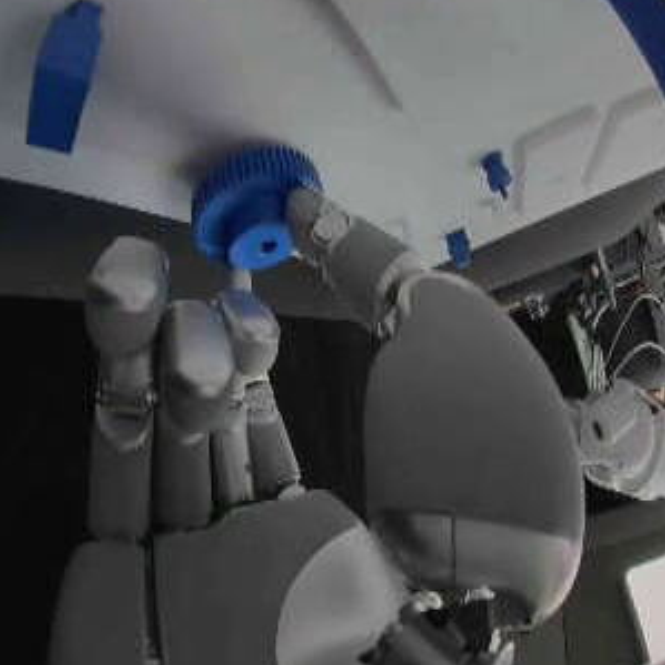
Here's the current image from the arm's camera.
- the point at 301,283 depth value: 30.4 cm
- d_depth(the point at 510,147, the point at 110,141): 6.2 cm
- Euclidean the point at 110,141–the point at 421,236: 22.7 cm
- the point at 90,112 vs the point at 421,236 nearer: the point at 90,112
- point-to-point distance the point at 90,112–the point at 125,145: 1.9 cm
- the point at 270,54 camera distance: 7.5 cm
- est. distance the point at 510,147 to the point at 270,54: 14.0 cm
